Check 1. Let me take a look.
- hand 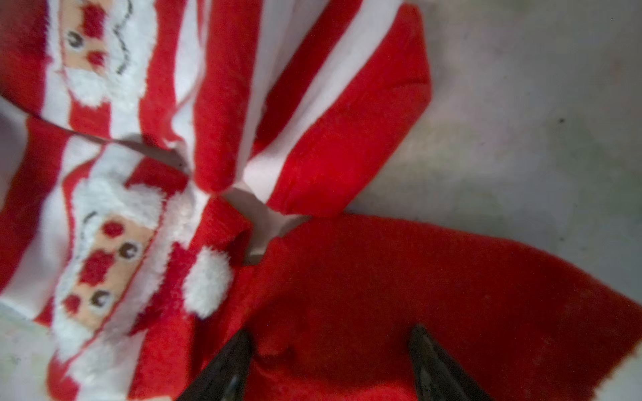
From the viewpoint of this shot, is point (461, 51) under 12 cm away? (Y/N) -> Y
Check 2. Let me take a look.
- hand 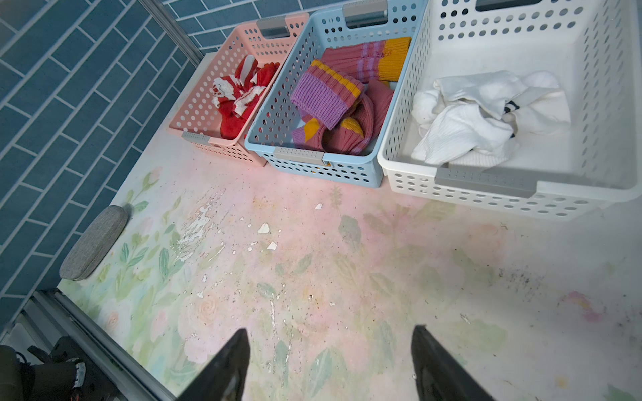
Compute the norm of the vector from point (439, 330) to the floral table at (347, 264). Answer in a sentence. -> The Euclidean distance from point (439, 330) to the floral table at (347, 264) measures 12.4 cm.
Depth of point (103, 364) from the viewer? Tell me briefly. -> The distance between the lens and point (103, 364) is 37.7 cm.
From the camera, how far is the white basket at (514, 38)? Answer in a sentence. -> The white basket at (514, 38) lies at roughly 34.7 cm from the camera.
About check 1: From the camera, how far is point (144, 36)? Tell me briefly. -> The scene depth at point (144, 36) is 8.7 cm.
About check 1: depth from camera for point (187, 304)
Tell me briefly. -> Looking through the camera, point (187, 304) is about 8.4 cm away.
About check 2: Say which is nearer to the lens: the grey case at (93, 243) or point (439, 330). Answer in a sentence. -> Of the grey case at (93, 243) and point (439, 330), the shallower in depth is point (439, 330).
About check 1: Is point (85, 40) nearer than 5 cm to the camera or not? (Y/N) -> N
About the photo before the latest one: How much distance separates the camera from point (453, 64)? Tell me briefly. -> The z-distance from the camera to point (453, 64) is 8.4 cm.
